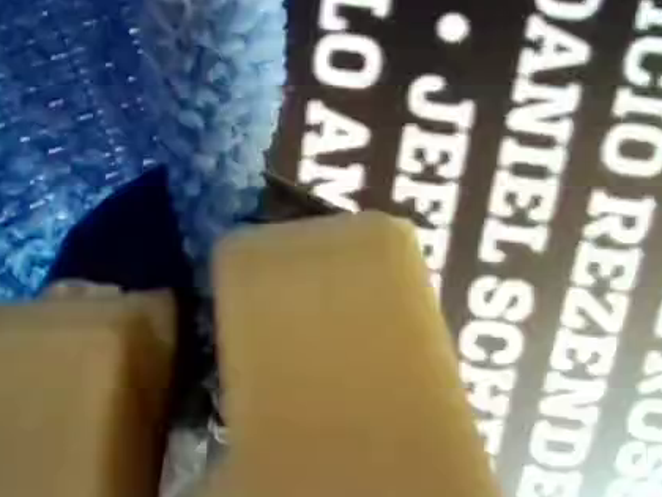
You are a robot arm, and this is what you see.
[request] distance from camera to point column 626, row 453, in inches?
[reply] 16.2 in
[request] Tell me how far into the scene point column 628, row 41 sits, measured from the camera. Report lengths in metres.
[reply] 0.354 m
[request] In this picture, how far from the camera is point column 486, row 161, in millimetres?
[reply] 374 mm
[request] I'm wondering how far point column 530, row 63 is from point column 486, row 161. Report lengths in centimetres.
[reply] 4.7 cm
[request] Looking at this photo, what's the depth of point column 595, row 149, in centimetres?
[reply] 36.9 cm
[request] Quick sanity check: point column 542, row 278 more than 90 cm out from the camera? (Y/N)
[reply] N
